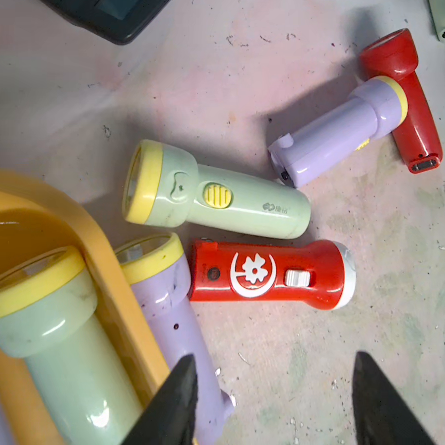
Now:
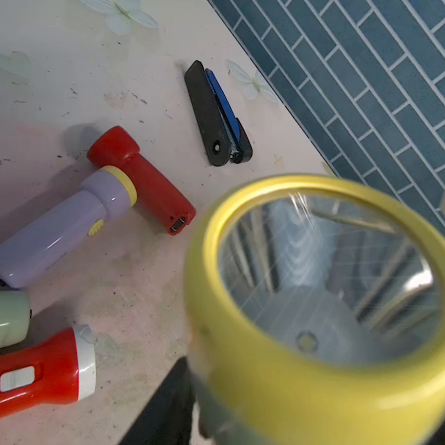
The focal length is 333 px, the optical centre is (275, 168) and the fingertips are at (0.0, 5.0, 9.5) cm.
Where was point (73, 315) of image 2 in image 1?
[318, 222]
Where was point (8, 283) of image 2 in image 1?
[292, 179]
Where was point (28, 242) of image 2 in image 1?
[315, 145]
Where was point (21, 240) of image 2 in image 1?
[311, 141]
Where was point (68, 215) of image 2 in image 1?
[349, 125]
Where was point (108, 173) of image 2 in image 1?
[390, 89]
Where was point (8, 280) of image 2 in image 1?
[293, 176]
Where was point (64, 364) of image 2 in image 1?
[330, 280]
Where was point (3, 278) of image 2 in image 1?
[289, 172]
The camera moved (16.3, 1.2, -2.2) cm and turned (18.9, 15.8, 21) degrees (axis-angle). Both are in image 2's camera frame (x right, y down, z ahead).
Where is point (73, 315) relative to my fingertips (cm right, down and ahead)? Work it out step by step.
Match in image 1: (318, 222)
Lens distortion: small
Corrected for the turn = (318, 222) rotated by (-18.9, -15.8, -21) degrees = (267, 339)
Parallax in x = 267 − 73 = 194 px
Pixels from centre = 267 − 275 = -8 px
Depth = (focal length × move right − pixels from centre × move ahead) ÷ parallax = (333 × 16.3 − (-8) × (-2.2)) ÷ 194 = (5427.9 − 17.6) ÷ 194 = 5410.3 ÷ 194 = 27.9 cm
Right of the camera ≈ -16.9 cm
Down from the camera ≈ 11.5 cm
Offset = (right, down, depth) − fingertips = (-16.9, 11.5, 27.9) − (0.0, 5.0, 9.5) = (-16.9, 6.5, 18.4) cm
If I closed now, would that point be between the fingertips? no
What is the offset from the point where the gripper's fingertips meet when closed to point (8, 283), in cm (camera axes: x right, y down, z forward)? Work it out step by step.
Match in image 1: (292, 179)
Lens distortion: small
Corrected for the turn = (292, 179) rotated by (-18.9, -15.8, -21) degrees = (223, 304)
Parallax in x = 223 − 8 = 215 px
Pixels from centre = 223 − 275 = -52 px
Depth = (focal length × move right − pixels from centre × move ahead) ÷ parallax = (333 × 16.3 − (-52) × (-2.2)) ÷ 215 = (5427.9 − 114.4) ÷ 215 = 5313.5 ÷ 215 = 24.7 cm
Right of the camera ≈ -19.8 cm
Down from the camera ≈ 7.9 cm
Offset = (right, down, depth) − fingertips = (-19.8, 7.9, 24.7) − (0.0, 5.0, 9.5) = (-19.8, 2.9, 15.2) cm
If I closed now, would that point be between the fingertips? no
